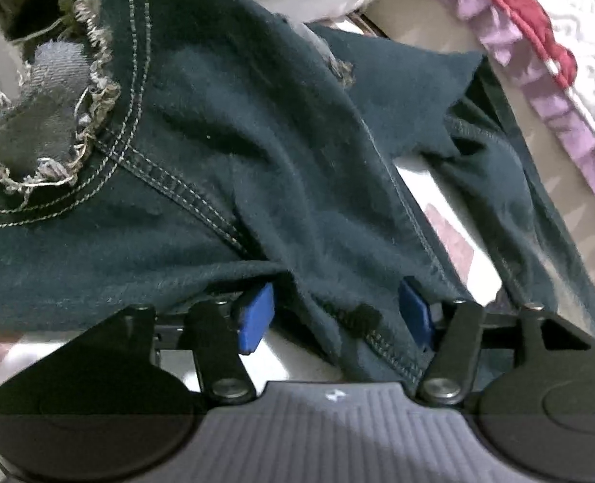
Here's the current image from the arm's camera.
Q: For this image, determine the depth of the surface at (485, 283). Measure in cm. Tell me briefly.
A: Depth: 29.3cm.
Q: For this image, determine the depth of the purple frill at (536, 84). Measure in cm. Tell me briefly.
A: Around 32.2cm.
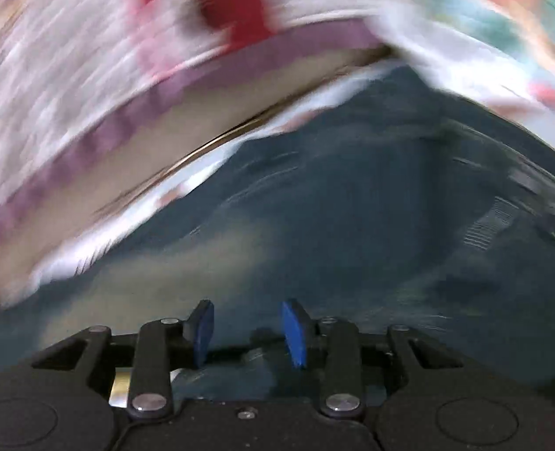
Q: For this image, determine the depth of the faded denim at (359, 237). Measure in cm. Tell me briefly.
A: Depth: 22.1cm.
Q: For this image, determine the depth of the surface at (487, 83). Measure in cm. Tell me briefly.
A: Around 28.9cm.
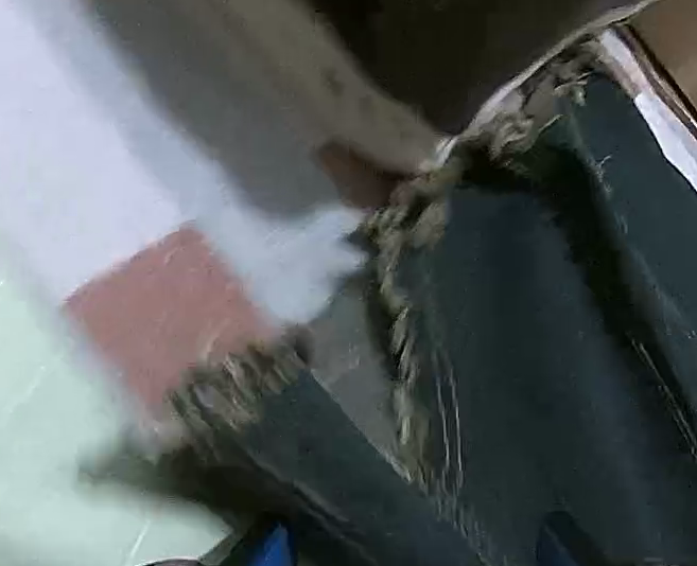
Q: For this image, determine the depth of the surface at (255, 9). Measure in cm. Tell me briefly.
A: Depth: 25.4cm.
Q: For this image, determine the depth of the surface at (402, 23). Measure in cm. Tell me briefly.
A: Around 25.8cm.
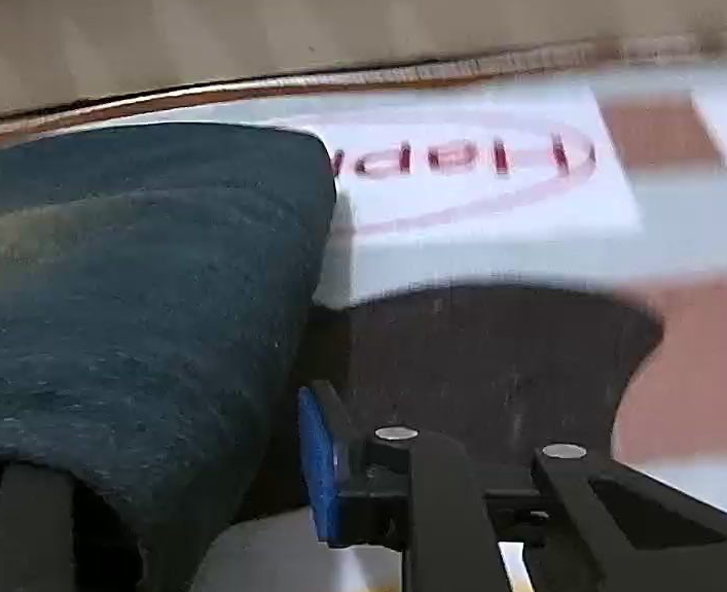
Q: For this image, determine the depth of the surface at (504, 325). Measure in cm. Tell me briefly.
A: Depth: 22.4cm.
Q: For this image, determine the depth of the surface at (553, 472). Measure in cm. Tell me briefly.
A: Around 9.1cm.
